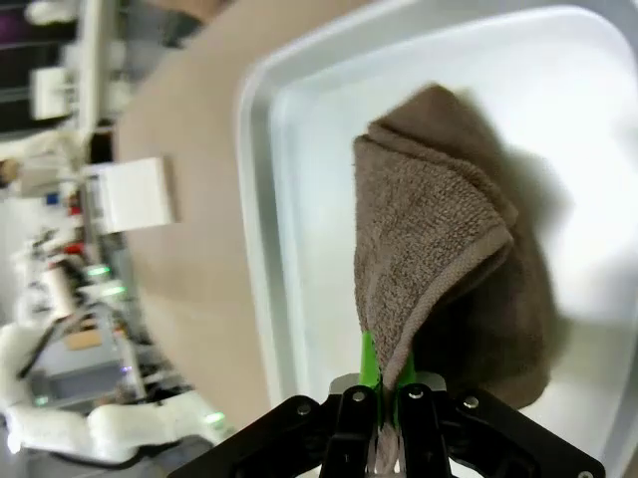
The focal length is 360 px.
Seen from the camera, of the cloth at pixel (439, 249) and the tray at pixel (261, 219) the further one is the tray.
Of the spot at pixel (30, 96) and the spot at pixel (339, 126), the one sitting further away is the spot at pixel (30, 96).
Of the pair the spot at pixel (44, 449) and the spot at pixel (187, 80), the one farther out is the spot at pixel (44, 449).
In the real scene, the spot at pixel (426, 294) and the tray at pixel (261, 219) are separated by 208 mm, point to point.
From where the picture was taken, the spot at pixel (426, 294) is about 116 mm away.
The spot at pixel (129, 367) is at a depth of 2151 mm.
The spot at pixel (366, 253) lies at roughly 141 mm from the camera.
